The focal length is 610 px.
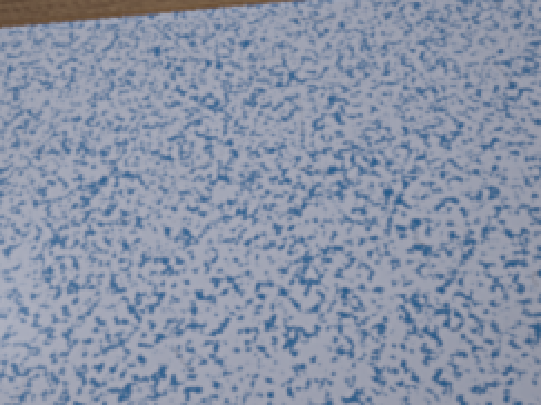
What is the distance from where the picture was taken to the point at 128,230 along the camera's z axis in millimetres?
216

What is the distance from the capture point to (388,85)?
0.248 metres

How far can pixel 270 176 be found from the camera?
0.224 metres

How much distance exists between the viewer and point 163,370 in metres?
0.179

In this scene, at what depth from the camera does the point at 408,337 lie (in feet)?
0.579
